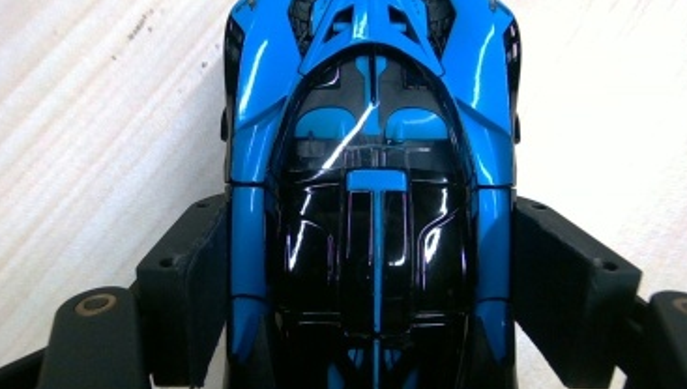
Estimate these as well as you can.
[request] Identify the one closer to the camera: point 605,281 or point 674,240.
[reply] Depth-wise, of point 605,281 and point 674,240, the nearer is point 605,281.
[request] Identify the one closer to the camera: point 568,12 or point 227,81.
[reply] Depth-wise, of point 568,12 and point 227,81, the nearer is point 227,81.
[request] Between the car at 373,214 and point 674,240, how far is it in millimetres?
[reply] Going straight from point 674,240 to the car at 373,214 covers 99 mm.
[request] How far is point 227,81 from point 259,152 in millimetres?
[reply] The actual distance between point 227,81 and point 259,152 is close to 17 mm.
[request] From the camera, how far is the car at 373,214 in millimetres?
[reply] The scene depth at the car at 373,214 is 71 mm.
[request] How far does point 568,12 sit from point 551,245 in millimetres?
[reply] The estimated distance from point 568,12 to point 551,245 is 84 mm.
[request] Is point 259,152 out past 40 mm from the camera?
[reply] Yes
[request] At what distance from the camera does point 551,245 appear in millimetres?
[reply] Relative to the camera, point 551,245 sits at a depth of 72 mm.
